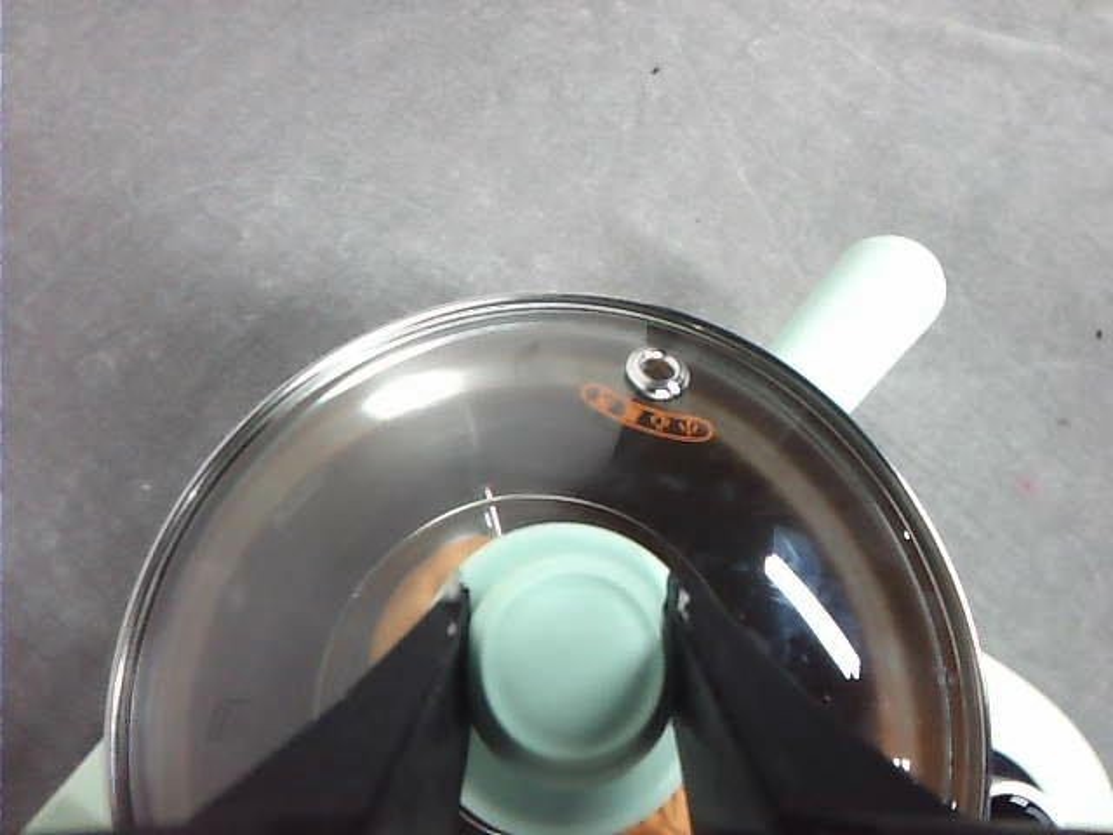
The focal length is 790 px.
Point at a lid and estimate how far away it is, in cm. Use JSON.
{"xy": [465, 427], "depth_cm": 17.7}
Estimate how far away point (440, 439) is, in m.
0.176
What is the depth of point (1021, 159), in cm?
39.3
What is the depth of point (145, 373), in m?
0.314
